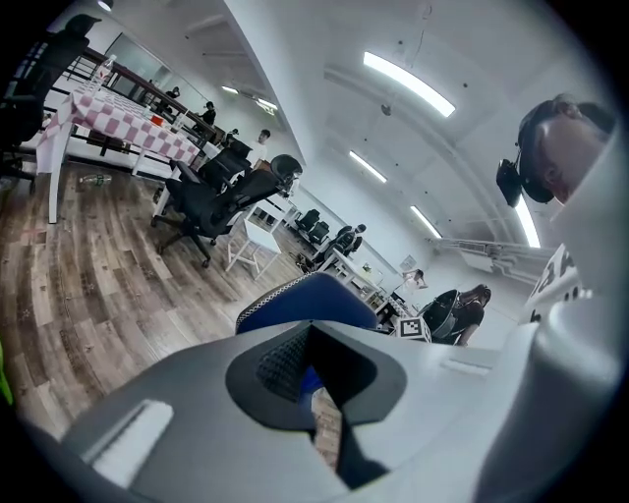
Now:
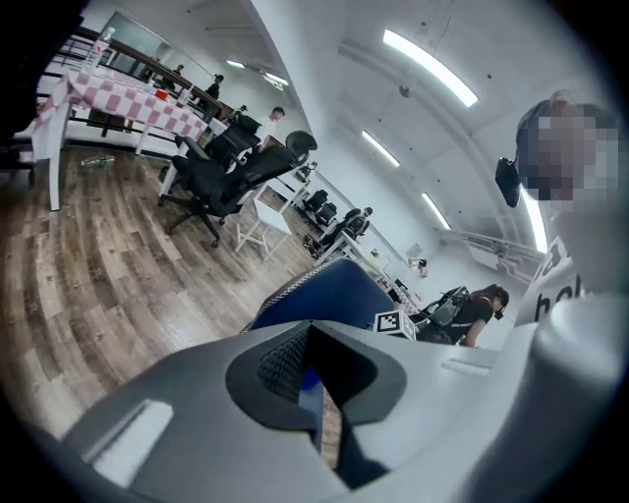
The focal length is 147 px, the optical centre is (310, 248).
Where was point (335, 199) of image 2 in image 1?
[327, 218]
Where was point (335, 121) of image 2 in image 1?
[324, 143]
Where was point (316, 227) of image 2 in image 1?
[310, 246]
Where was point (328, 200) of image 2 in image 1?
[320, 219]
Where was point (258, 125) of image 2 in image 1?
[249, 149]
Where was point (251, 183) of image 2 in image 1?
[240, 205]
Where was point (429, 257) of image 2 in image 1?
[424, 268]
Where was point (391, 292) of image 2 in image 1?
[387, 305]
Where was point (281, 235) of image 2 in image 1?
[272, 254]
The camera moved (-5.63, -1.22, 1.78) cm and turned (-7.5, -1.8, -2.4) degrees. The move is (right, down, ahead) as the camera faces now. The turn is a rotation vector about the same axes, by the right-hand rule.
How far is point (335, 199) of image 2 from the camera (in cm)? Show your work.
Same point in image 1: (327, 218)
Lens distortion: small
Corrected for the turn = (327, 218) rotated by (7.5, 1.8, 2.4) degrees = (334, 198)
Parallax in x = 334 − 335 = -1 px, too small to triangulate
Estimated depth ≈ 491.2 cm
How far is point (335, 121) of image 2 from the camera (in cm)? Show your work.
Same point in image 1: (324, 143)
Lens distortion: too large to triangulate
Estimated depth ≈ 393.1 cm
